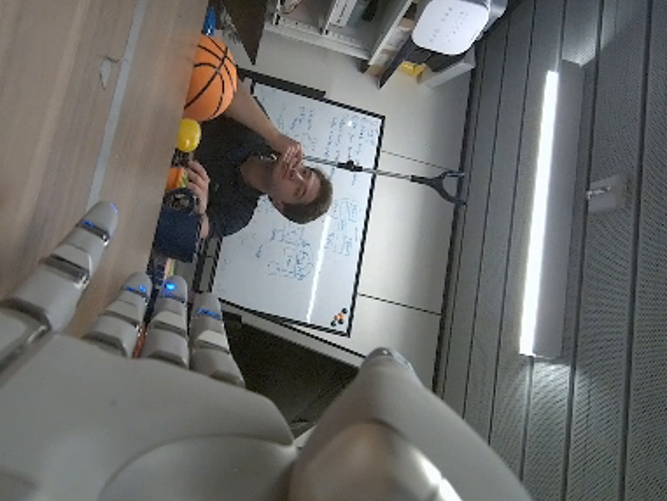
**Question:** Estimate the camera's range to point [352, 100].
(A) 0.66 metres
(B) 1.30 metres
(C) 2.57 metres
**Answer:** C

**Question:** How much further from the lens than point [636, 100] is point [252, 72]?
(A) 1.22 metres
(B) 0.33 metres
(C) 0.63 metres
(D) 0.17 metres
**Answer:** B

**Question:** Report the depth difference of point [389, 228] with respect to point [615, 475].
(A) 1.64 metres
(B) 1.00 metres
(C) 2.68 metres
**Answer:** B

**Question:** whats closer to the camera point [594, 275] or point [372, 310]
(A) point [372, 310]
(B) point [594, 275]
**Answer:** B

